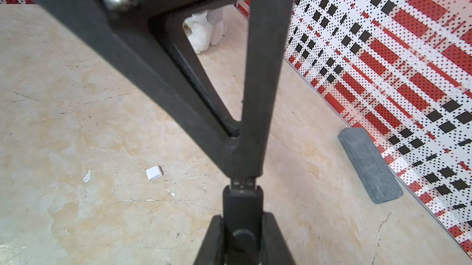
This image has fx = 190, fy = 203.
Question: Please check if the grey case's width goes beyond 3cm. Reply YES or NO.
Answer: YES

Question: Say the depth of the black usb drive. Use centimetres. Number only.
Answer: 9.0

